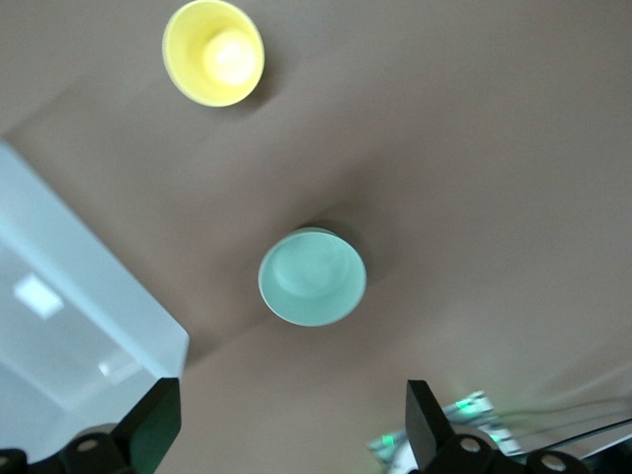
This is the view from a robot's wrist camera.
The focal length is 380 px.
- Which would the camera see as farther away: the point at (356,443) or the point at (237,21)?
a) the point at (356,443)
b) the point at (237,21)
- a
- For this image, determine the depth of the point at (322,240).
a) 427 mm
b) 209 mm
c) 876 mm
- a
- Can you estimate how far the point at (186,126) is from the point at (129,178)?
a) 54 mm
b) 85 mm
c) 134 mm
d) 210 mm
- b
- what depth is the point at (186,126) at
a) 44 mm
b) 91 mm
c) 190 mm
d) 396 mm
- d
